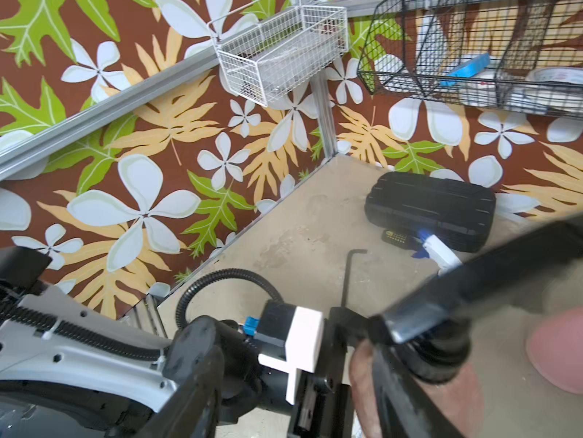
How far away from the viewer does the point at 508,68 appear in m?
0.394

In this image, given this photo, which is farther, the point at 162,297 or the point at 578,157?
the point at 162,297

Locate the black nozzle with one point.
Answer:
(436,353)

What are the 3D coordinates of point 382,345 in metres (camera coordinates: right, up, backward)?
(0.034, -0.044, -0.091)

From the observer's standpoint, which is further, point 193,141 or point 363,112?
point 363,112

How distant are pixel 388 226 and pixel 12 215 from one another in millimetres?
741

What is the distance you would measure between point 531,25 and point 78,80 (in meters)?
0.735

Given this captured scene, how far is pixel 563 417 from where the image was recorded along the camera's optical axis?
32.0 cm

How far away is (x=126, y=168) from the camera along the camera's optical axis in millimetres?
534

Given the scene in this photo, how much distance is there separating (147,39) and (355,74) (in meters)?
0.487

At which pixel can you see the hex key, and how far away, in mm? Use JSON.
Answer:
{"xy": [347, 276], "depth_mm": 546}

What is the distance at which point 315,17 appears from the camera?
595mm

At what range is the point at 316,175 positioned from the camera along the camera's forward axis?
32.23 inches

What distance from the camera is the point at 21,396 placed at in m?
0.253

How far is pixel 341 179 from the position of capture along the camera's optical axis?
2.540 ft

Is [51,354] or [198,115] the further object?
[198,115]

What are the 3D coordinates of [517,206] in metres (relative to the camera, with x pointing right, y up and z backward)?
(0.503, 0.026, -0.535)

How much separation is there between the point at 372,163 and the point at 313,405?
71.8 centimetres

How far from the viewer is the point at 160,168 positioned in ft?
1.892
